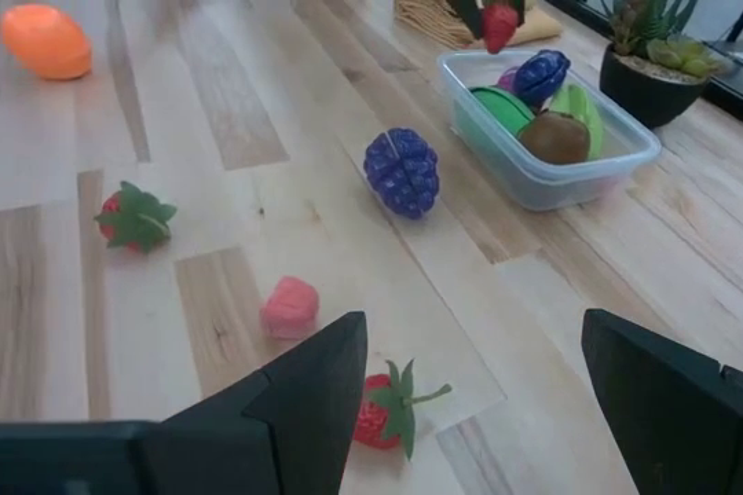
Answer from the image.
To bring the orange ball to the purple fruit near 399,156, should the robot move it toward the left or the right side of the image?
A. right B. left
A
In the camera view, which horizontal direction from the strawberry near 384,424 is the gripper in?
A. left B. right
B
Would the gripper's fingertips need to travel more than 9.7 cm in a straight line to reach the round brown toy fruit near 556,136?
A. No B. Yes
B
